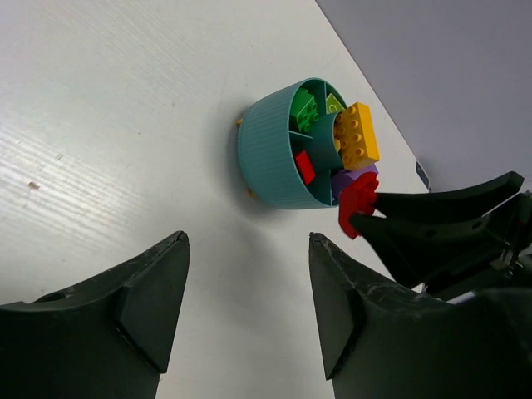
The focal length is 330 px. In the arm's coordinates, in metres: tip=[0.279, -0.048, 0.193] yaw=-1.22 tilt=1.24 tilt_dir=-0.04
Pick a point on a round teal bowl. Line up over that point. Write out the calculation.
Round teal bowl: at (268, 145)
Spot straight below the gripper: (91, 248)
Gap right in the picture ≈ 0.133 m
Gap up in the picture ≈ 0.106 m
Picture right, in the arm's axes = (cos(yaw), sin(yaw)) = (cos(-1.22), sin(-1.22)) = (0.344, -0.939)
Picture up, in the arm's axes = (-sin(yaw), cos(yaw)) = (0.939, 0.344)
Move = gap right * picture right + gap up * picture up = 0.133 * (0.344, -0.939) + 0.106 * (0.939, 0.344) = (0.145, -0.088) m
Goal = tip + move = (0.279, -0.048) + (0.145, -0.088) = (0.424, -0.136) m
Distance to move = sqrt(0.145^2 + (-0.088)^2) = 0.170 m
Lined up already (within 0.02 m)? 0.170 >= 0.02, so no
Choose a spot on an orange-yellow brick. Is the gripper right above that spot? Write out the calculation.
Orange-yellow brick: at (353, 126)
Spot straight below the gripper: (91, 248)
Gap right in the picture ≈ 0.192 m
Gap up in the picture ≈ 0.127 m
Picture right, in the arm's axes = (cos(yaw), sin(yaw)) = (cos(-1.22), sin(-1.22)) = (0.344, -0.939)
Picture up, in the arm's axes = (-sin(yaw), cos(yaw)) = (0.939, 0.344)
Move = gap right * picture right + gap up * picture up = 0.192 * (0.344, -0.939) + 0.127 * (0.939, 0.344) = (0.185, -0.137) m
Goal = tip + move = (0.279, -0.048) + (0.185, -0.137) = (0.464, -0.185) m
Distance to move = sqrt(0.185^2 + (-0.137)^2) = 0.230 m
Lined up (within 0.02 m)? 0.230 >= 0.02, so no
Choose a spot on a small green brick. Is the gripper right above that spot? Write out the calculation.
Small green brick: at (303, 110)
Spot straight below the gripper: (91, 248)
Gap right in the picture ≈ 0.153 m
Gap up in the picture ≈ 0.142 m
Picture right, in the arm's axes = (cos(yaw), sin(yaw)) = (cos(-1.22), sin(-1.22)) = (0.344, -0.939)
Picture up, in the arm's axes = (-sin(yaw), cos(yaw)) = (0.939, 0.344)
Move = gap right * picture right + gap up * picture up = 0.153 * (0.344, -0.939) + 0.142 * (0.939, 0.344) = (0.186, -0.095) m
Goal = tip + move = (0.279, -0.048) + (0.186, -0.095) = (0.465, -0.143) m
Distance to move = sqrt(0.186^2 + (-0.095)^2) = 0.209 m
Lined up (within 0.02 m)? 0.209 >= 0.02, so no
